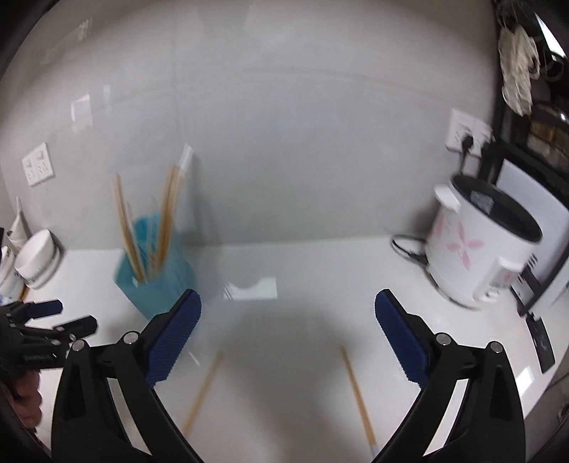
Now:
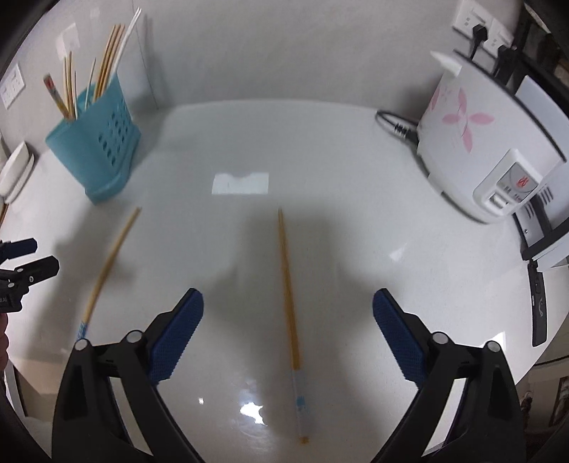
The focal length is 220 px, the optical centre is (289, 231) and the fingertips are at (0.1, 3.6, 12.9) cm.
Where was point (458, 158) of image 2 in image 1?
[460, 275]
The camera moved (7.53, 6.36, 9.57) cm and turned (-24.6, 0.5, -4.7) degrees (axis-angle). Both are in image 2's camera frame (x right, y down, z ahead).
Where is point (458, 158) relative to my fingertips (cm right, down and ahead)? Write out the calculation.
Match in image 1: (460, 275)
Lens distortion: too large to triangulate
Estimated depth ≈ 20.9 cm
Right of the camera ≈ 21.8 cm
Down from the camera ≈ -9.4 cm
Offset = (right, down, depth) - fingertips = (21.8, -9.4, 20.9) - (0.1, 3.6, 12.9) = (21.7, -13.0, 8.0) cm
Is that point where the fingertips would close? no
